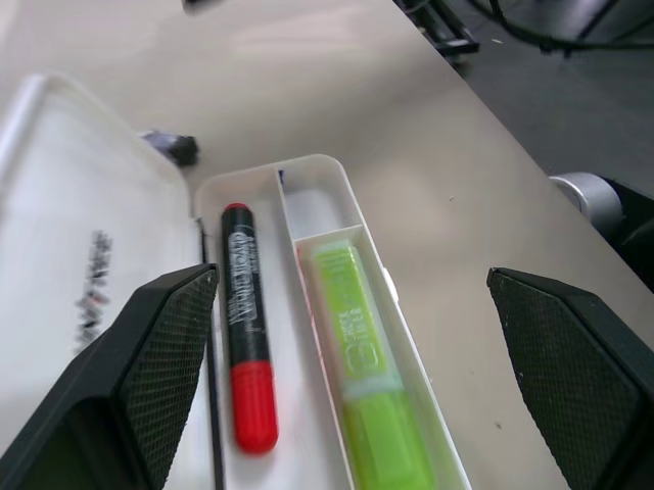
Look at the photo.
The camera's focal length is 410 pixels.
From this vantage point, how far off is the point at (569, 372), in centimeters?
7.1
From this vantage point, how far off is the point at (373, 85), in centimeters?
30.6
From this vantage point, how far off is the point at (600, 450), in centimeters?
6.3
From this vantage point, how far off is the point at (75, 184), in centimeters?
14.6
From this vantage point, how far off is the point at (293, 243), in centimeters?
19.1
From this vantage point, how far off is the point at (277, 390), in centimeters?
16.6
